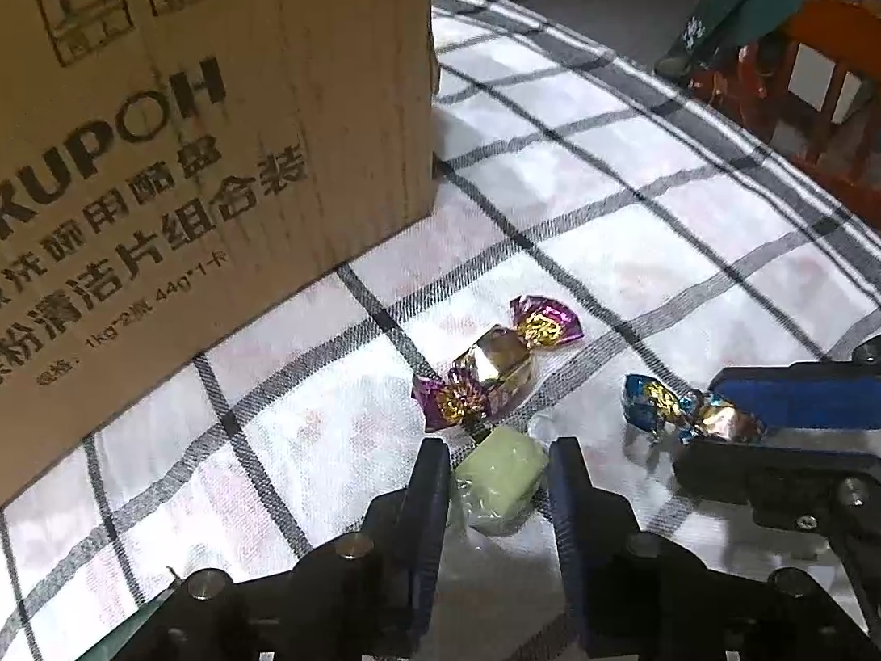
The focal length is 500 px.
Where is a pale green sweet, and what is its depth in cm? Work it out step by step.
Position in the image: (497, 476)
Endpoints: (464, 514), (534, 440)
Size in pixels = √((534 - 464)² + (514 - 440)²) = 102 px
Actual size ≈ 2.7 cm
Depth = focal length · actual size / size in pixels = 500 · 2.7 / 102 = 13.2 cm
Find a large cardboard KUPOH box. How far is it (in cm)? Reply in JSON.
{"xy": [147, 96], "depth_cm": 7.7}
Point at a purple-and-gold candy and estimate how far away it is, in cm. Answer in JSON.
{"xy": [488, 377], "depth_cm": 13.4}
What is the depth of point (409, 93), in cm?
13.3
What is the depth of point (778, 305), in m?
0.177
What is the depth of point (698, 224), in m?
0.197
